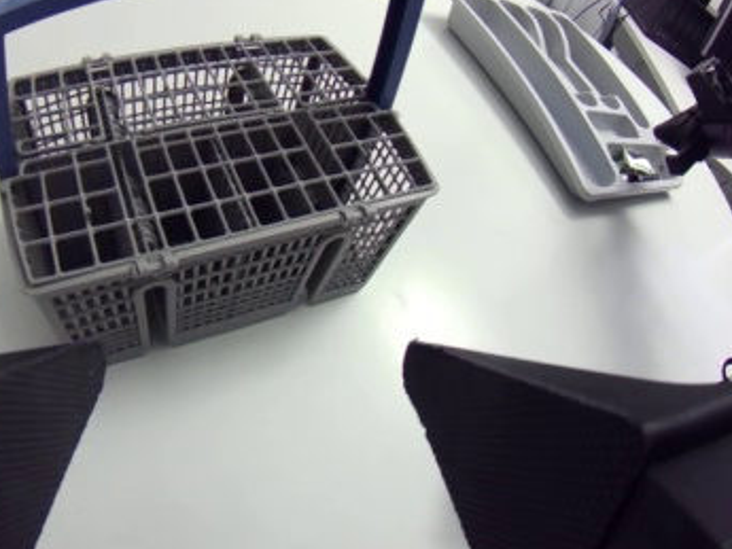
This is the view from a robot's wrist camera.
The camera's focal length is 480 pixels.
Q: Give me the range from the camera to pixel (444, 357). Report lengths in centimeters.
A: about 10 centimeters
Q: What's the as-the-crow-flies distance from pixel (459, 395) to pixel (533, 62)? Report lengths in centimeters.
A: about 63 centimeters
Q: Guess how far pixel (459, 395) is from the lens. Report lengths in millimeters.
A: about 90 millimeters
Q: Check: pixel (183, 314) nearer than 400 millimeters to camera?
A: yep
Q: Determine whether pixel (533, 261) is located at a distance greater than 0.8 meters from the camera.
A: nope
